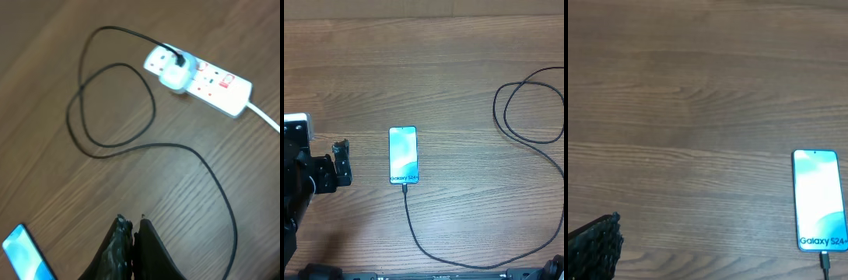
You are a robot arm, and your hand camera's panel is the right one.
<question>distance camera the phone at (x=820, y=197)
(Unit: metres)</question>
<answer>0.396 m</answer>
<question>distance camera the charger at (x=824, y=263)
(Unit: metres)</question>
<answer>0.361 m</answer>
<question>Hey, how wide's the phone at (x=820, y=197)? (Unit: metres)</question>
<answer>0.077 m</answer>
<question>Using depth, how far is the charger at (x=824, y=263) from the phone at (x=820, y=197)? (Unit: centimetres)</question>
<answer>9.3 cm</answer>
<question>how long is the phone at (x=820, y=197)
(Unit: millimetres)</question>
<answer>155 mm</answer>
